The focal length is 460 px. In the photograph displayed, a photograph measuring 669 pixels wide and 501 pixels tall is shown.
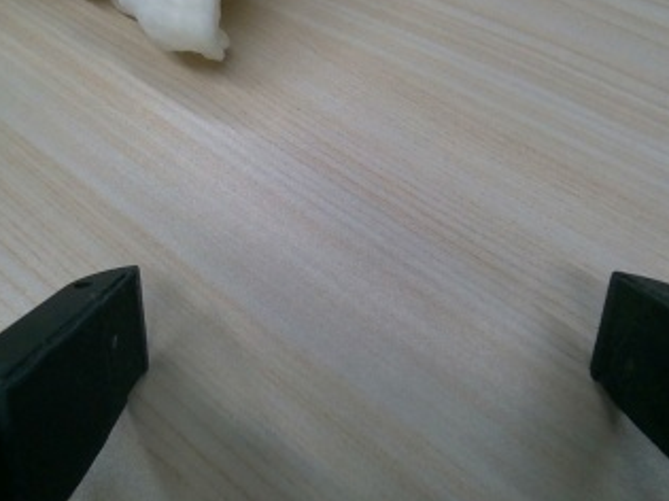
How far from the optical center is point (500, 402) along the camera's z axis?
94 millimetres

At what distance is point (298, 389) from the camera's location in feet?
0.311

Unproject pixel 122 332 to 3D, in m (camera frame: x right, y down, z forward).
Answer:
(-0.034, 0.013, 0.073)

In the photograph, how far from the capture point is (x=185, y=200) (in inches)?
4.51

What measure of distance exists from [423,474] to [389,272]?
0.042 metres

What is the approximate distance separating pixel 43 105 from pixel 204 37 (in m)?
0.051

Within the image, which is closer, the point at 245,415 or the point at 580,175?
the point at 245,415

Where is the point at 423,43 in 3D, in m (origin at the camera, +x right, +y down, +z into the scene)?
(0.027, -0.064, 0.142)

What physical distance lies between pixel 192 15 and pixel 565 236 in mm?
110

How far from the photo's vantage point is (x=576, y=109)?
0.429 feet

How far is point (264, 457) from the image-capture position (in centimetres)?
8.9

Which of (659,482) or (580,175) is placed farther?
(580,175)

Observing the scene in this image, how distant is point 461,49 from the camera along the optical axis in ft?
0.461

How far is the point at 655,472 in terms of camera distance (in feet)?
0.293

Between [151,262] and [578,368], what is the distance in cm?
9.7

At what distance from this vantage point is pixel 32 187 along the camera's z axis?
0.115 meters

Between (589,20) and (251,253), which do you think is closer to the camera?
(251,253)
